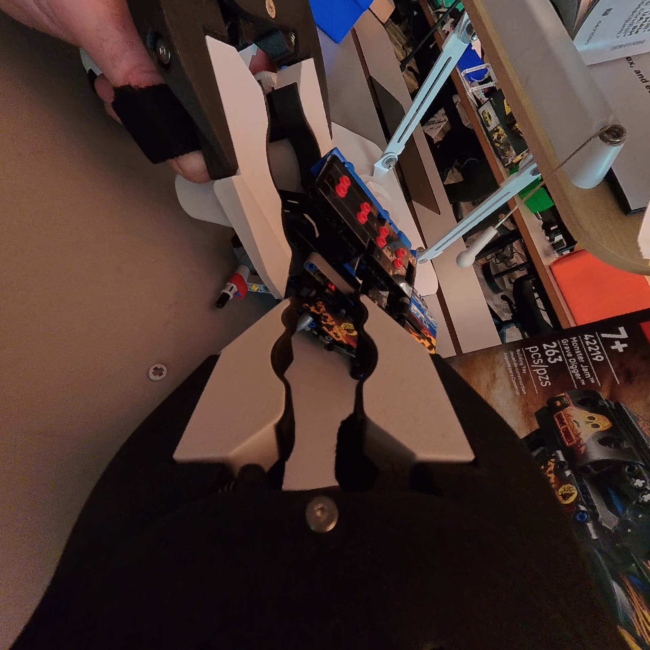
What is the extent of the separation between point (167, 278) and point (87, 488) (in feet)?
0.332

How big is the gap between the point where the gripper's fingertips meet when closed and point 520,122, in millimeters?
179

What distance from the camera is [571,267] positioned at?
1.293 metres

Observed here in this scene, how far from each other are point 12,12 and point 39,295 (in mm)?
119

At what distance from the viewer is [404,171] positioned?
1.411 feet

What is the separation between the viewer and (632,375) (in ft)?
0.478

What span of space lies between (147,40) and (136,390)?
0.130m

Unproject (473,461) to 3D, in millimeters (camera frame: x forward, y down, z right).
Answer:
(62, 31, 34)

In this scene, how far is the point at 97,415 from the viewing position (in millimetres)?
116

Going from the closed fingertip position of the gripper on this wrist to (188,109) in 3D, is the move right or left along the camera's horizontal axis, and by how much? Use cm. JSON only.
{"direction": "left", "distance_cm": 4.7}

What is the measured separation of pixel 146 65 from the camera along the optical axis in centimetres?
9.8

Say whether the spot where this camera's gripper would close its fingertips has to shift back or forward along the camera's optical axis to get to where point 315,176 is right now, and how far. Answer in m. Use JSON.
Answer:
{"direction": "back", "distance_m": 0.024}

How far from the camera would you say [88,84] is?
0.158 metres

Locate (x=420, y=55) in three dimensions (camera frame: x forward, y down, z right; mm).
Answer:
(2057, -2037, 721)

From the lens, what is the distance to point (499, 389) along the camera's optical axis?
19.3cm

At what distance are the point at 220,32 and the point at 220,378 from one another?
0.118m

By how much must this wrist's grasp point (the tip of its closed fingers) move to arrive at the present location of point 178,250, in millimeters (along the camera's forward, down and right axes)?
(9, -29, -87)

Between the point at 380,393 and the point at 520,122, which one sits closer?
the point at 380,393

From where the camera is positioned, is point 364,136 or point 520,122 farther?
point 364,136

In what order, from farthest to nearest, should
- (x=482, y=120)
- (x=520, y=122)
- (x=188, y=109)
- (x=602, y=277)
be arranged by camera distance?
1. (x=482, y=120)
2. (x=602, y=277)
3. (x=520, y=122)
4. (x=188, y=109)

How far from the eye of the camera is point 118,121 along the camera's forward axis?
0.488 ft

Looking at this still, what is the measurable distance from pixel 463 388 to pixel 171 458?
7.9cm

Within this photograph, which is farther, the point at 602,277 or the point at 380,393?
the point at 602,277

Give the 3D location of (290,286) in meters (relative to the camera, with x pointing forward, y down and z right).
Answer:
(0.154, -0.022, -0.019)

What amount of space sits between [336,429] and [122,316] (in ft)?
0.472

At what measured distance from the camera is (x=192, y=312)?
155 mm

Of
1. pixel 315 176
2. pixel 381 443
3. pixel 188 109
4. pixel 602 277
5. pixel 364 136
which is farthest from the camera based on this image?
pixel 602 277
